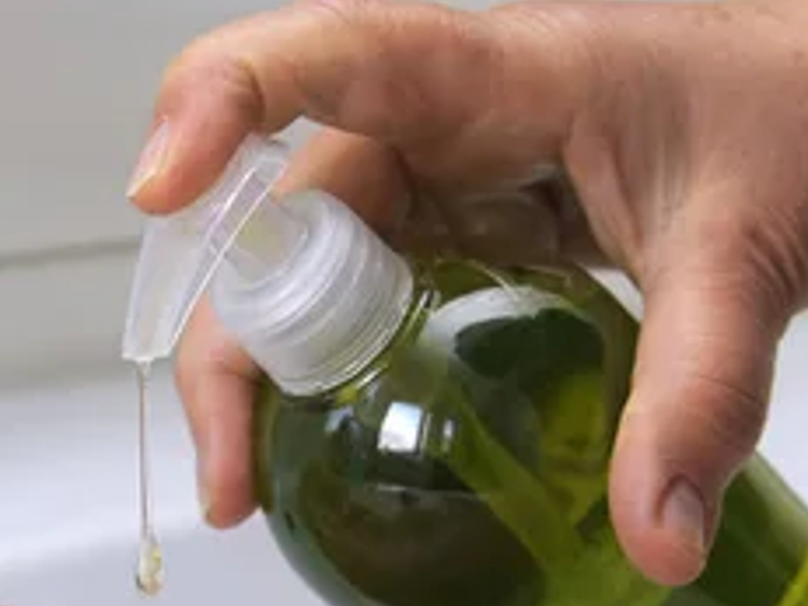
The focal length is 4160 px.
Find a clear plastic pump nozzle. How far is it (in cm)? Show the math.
Pixel: (271, 274)
Endpoints: (141, 250), (407, 303)
Size in the image = sqrt((407 - 141)**2 + (303 - 250)**2) = 271 px
Actual size ~ 4.9 cm
Depth = focal length * actual size / size in the image = 4160 * 4.9 / 271 = 75.2 cm
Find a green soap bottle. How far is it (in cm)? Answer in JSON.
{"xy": [449, 432], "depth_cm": 76.1}
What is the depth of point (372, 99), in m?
0.79
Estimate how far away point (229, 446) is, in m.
0.82
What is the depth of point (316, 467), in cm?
78.0
